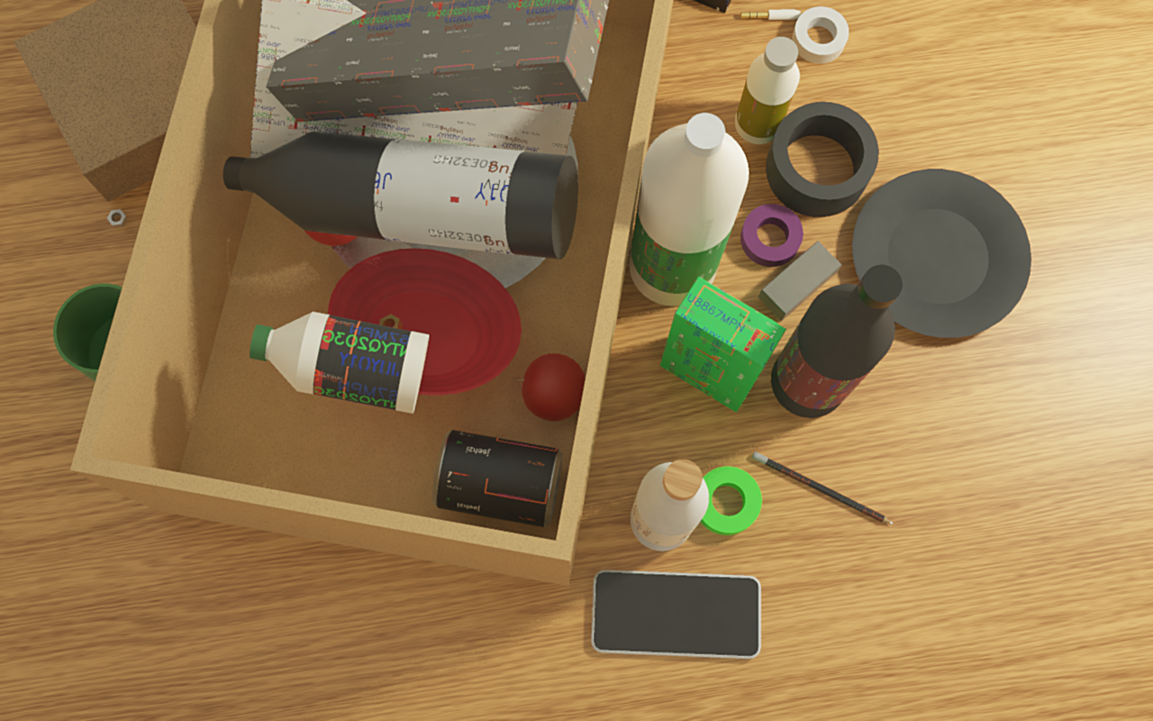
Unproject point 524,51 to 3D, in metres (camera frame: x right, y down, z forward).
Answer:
(-0.041, -0.244, 1.009)

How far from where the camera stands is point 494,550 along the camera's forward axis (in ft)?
3.33

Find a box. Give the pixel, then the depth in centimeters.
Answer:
(113, 84), 125.7 centimeters

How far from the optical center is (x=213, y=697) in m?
1.18

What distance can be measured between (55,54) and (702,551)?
2.625 feet

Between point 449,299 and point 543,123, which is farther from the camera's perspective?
point 449,299

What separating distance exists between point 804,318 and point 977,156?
369 mm

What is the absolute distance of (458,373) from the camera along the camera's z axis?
1.19 m

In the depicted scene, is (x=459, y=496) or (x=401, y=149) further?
(x=459, y=496)

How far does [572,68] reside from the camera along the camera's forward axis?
1.00m

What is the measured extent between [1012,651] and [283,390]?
736 mm

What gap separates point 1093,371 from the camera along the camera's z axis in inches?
49.72

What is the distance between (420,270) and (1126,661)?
0.76 metres

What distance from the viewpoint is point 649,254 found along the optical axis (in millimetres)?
1168

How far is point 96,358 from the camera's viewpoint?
4.112ft

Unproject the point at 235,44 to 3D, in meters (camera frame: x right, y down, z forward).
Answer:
(-0.313, -0.290, 1.173)

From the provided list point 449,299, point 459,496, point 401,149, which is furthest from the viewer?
point 449,299

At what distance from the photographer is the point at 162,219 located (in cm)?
107.1
